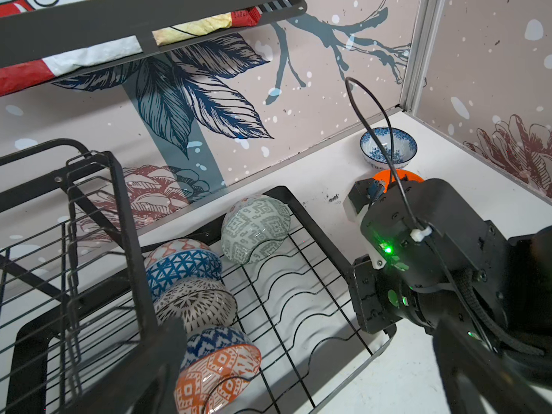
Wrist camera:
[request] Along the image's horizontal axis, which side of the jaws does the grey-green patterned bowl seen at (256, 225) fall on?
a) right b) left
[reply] b
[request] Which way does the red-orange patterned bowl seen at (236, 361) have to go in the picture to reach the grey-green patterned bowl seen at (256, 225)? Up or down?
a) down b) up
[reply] b
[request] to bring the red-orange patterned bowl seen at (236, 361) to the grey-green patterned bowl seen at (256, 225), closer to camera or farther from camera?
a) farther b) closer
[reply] a
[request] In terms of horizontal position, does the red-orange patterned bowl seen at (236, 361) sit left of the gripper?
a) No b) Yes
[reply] b
